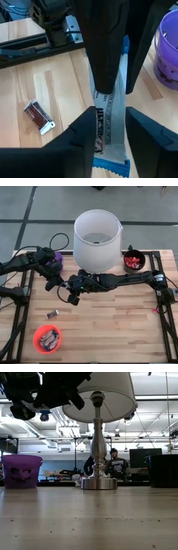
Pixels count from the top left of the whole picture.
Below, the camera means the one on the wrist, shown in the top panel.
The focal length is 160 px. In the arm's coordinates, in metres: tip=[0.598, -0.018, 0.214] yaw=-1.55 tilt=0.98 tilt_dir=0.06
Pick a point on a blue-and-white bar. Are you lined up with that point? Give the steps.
Blue-and-white bar: at (108, 123)
Where the gripper would land if lowered vertically: (114, 115)
Error right in the picture ~ -0.005 m
Error up in the picture ~ -0.009 m
Picture right, in the arm's axes = (cos(yaw), sin(yaw)) = (cos(-1.55), sin(-1.55)) = (0.021, -1.000)
Picture up, in the arm's axes = (-sin(yaw), cos(yaw)) = (1.000, 0.021)
Move = error right * picture right + error up * picture up = -0.005 * (0.021, -1.000) + (-0.009) * (1.000, 0.021) = (-0.009, 0.005) m
Goal = tip + move = (0.598, -0.018) + (-0.009, 0.005) = (0.589, -0.013) m
Distance to move = sqrt((-0.009)**2 + 0.005**2) = 0.010 m
Lined up (within 0.02 m)? 0.010 < 0.02, so yes
